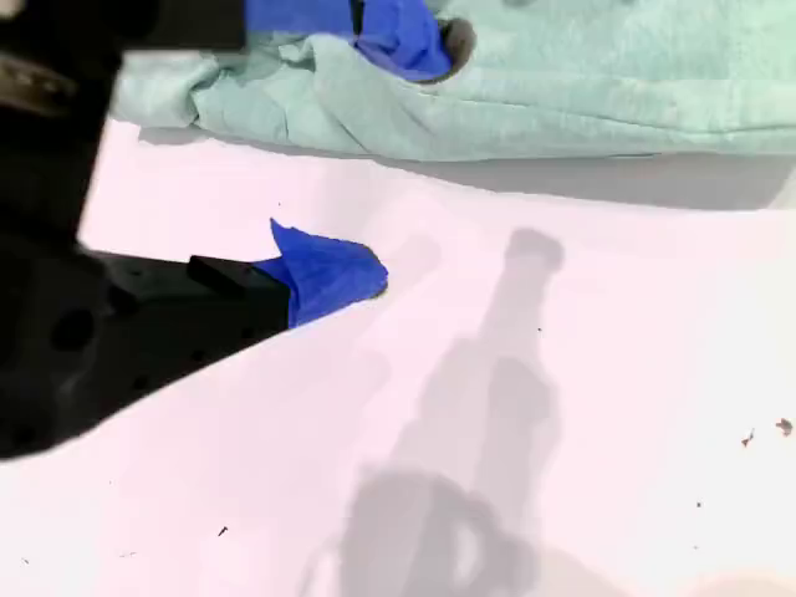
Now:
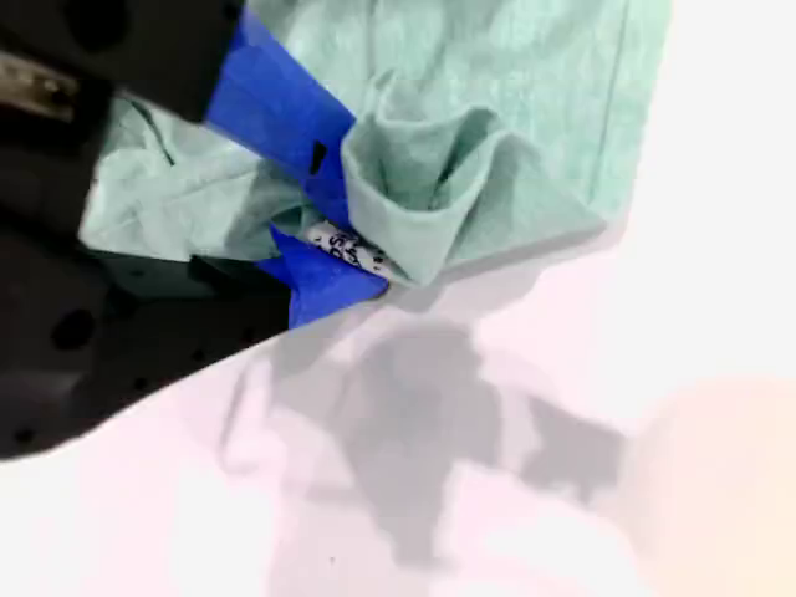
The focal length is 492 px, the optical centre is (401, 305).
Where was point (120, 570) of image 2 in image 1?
[226, 489]
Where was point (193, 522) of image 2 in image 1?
[339, 423]
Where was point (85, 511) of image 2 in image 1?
[192, 435]
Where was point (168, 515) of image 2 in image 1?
[307, 421]
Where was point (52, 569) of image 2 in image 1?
[130, 503]
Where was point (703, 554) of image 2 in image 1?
out of view
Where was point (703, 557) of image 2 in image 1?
out of view
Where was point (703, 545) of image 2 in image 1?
out of view
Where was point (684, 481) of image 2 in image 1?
out of view
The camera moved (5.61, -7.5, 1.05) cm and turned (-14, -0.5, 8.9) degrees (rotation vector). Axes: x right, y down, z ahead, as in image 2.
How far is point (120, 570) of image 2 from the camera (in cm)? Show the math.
Same point in image 1: (226, 489)
Lens distortion: small
Corrected for the turn = (226, 489) rotated by (14, 0.5, -8.9) degrees = (261, 384)
Shift in y = 384 - 570 = -186 px
Pixels from centre = 384 - 305 = 79 px
Depth = (focal length × move down - pixels from centre × move ahead) / shift = (492 × (-7.5) - 79 × 1.05) / (-186) = (-3690 - 82.95) / (-186) = -3772.95 / (-186) = 20.3 cm
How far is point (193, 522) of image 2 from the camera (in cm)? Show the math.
Same point in image 1: (339, 423)
Lens distortion: small
Corrected for the turn = (339, 423) rotated by (14, 0.5, -8.9) degrees = (354, 309)
Shift in y = 309 - 522 = -213 px
Pixels from centre = 309 - 305 = 4 px
Depth = (focal length × move down - pixels from centre × move ahead) / shift = (492 × (-7.5) - 4 × 1.05) / (-213) = (-3690 - 4.2) / (-213) = -3694.2 / (-213) = 17.3 cm
